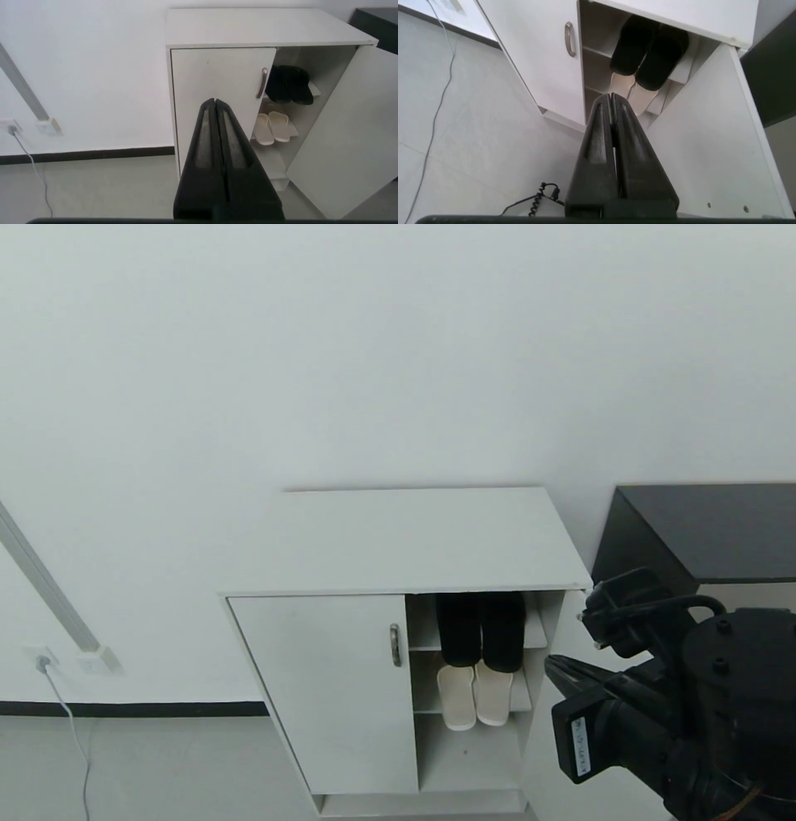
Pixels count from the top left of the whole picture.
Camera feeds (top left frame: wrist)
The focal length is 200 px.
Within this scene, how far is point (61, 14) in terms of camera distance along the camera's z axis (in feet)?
1.960

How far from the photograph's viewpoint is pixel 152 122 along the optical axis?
926 mm

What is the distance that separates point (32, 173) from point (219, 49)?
110.5 cm

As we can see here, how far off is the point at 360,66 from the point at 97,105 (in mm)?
878

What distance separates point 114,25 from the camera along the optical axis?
0.632 m

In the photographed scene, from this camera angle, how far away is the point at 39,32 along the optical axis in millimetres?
622

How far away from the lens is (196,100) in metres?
0.512

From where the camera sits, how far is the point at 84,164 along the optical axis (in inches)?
40.38

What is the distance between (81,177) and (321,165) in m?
1.034

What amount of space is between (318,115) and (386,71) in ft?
0.766

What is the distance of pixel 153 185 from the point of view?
96.9cm

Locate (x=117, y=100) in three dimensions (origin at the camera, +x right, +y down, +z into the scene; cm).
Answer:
(-32.7, -6.0, 81.9)

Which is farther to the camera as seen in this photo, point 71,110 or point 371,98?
point 71,110

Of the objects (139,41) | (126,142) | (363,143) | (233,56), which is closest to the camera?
(233,56)

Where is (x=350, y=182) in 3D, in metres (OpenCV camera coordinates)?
(0.464, 0.206, 0.624)

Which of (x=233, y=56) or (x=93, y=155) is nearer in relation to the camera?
(x=233, y=56)

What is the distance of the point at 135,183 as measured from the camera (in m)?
0.973
